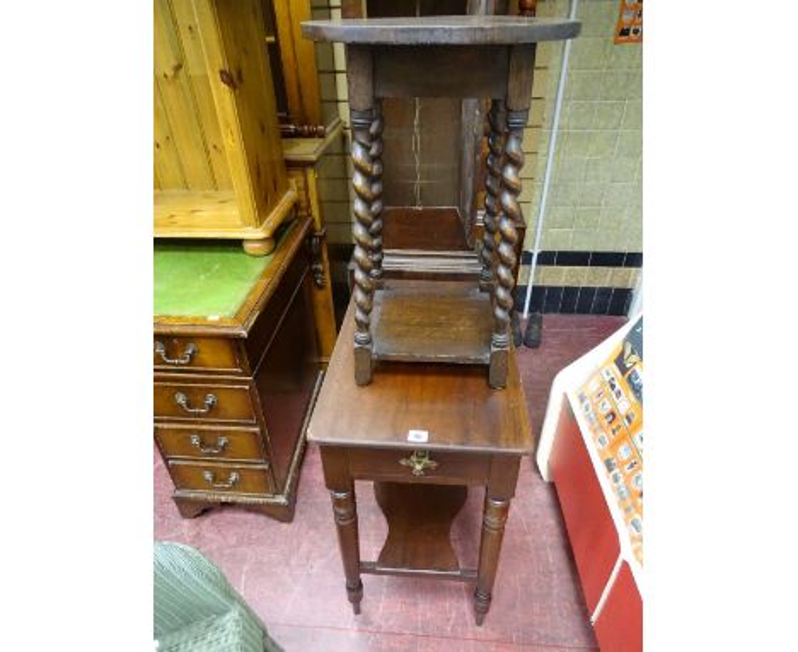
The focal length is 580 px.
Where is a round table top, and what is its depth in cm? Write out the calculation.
Location: (442, 29)
Edges: (302, 29), (578, 29)
Apparent size = 578 - 302 = 276 px
Real size ≈ 50.3 cm
Distance = focal length × real size / apparent size = 580 × 50.3 / 276 = 105.7 cm
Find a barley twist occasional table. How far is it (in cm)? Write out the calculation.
Location: (439, 74)
Edges: (432, 360), (445, 16)
Apparent size = √((445 - 432)² + (360 - 16)²) = 344 px
Real size ≈ 71.8 cm
Distance = focal length × real size / apparent size = 580 × 71.8 / 344 = 121.1 cm
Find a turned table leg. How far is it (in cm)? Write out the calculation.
Location: (364, 200)
Edges: (360, 46), (364, 384)
Apparent size = √((364 - 360)² + (384 - 46)²) = 338 px
Real size ≈ 72.3 cm
Distance = focal length × real size / apparent size = 580 × 72.3 / 338 = 124.1 cm
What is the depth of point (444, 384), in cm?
156.2
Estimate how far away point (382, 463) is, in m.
1.522
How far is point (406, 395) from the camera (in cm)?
154.2
